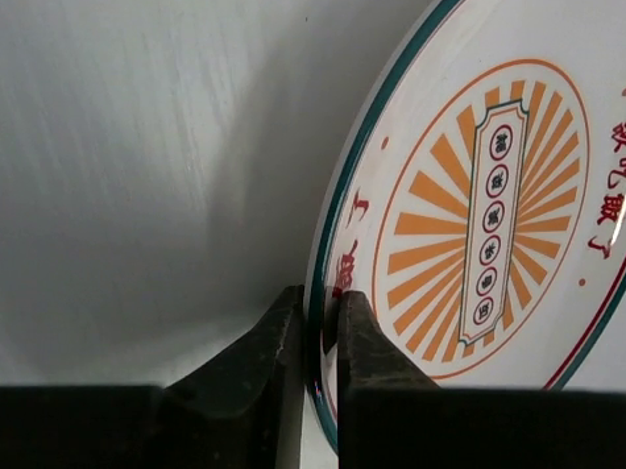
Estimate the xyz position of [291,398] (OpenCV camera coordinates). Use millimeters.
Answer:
(-4, 33, 104)

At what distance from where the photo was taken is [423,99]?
0.143m

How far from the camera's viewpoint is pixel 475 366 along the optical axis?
20.9 cm

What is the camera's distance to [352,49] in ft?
0.437

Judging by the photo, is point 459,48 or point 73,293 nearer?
point 73,293

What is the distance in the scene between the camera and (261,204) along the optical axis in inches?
5.28

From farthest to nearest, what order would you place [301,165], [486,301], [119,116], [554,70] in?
[486,301]
[554,70]
[301,165]
[119,116]

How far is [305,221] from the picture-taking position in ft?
0.473

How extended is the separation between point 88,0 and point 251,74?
1.41 inches

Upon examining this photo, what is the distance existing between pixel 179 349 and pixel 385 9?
103mm

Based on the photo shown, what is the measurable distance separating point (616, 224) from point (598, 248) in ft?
0.043

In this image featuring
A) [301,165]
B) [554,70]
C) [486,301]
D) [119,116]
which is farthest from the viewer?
[486,301]

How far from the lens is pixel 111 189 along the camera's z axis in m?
0.111

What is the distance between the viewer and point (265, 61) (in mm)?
121

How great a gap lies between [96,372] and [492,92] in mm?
136

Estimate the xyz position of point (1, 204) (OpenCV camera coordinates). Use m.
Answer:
(-0.059, -0.006, 0.101)

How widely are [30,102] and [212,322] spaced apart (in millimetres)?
67

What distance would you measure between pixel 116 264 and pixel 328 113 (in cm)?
6.4

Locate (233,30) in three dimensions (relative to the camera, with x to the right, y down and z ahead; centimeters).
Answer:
(-1.7, -4.4, 11.4)

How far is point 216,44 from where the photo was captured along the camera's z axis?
0.113 metres

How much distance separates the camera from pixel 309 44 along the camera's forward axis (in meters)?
0.126

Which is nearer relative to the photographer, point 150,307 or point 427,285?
point 150,307

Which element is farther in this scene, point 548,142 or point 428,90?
point 548,142
